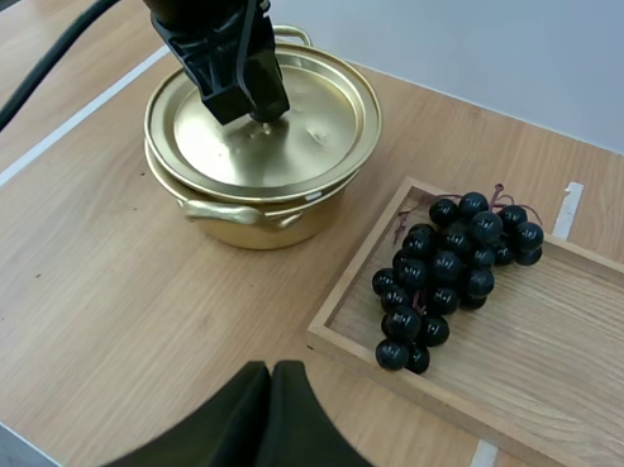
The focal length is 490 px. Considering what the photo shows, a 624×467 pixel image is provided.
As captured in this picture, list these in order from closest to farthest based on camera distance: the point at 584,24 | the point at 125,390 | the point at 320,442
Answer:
the point at 320,442 < the point at 125,390 < the point at 584,24

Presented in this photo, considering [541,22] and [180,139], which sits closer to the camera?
[180,139]

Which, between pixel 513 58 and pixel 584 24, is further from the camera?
pixel 513 58

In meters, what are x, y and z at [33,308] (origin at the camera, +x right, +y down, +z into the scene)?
(-0.204, 0.055, 0.362)

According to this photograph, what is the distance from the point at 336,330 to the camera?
337 mm

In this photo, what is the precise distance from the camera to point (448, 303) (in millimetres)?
308

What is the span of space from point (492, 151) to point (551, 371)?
0.715ft

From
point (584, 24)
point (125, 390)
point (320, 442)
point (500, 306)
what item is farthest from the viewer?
point (584, 24)

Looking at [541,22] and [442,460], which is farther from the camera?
[541,22]

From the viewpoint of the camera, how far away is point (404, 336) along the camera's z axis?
29.3 centimetres

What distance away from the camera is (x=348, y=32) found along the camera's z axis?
1.689ft

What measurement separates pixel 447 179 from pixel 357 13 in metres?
0.196

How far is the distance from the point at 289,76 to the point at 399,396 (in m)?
0.261

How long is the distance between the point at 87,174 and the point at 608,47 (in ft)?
1.490

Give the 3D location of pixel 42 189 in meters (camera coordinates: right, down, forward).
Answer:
(-0.234, -0.038, 0.433)

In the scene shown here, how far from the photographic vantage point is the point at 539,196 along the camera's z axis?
0.419 m

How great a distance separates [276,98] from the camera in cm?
34.0

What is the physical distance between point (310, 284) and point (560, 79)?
11.44 inches

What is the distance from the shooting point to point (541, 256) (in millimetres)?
371

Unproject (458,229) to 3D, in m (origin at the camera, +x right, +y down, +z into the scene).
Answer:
(0.098, -0.002, 0.326)

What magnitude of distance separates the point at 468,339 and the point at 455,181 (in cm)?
15.7

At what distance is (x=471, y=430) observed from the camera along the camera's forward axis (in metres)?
0.299

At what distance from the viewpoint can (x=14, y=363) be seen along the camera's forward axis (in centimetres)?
33.6
